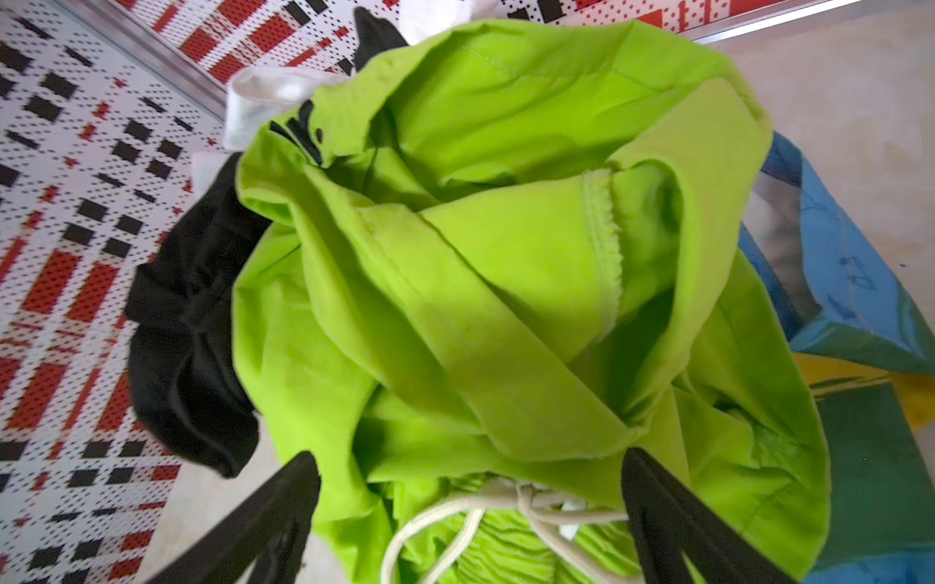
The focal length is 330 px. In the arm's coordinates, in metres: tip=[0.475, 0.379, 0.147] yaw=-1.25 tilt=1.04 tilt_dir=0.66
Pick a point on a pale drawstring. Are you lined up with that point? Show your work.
Pale drawstring: pixel (505, 505)
Where the gripper would land if lowered vertically: (504, 471)
Gap right in the picture ≈ -0.007 m
Gap up in the picture ≈ -0.010 m
Picture right, in the arm's axes = (cos(yaw), sin(yaw)) = (cos(-1.25), sin(-1.25)) = (0.315, -0.949)
Picture up, in the arm's axes = (-sin(yaw), cos(yaw)) = (0.949, 0.315)
Move = gap right × picture right + gap up × picture up = -0.007 × (0.315, -0.949) + (-0.010) × (0.949, 0.315) = (-0.012, 0.003) m
Goal = tip + move = (0.475, 0.379) + (-0.012, 0.003) = (0.463, 0.382) m
Distance to move = √((-0.012)² + 0.003²) = 0.012 m
Lined up (within 0.02 m)? 0.012 < 0.02, so yes
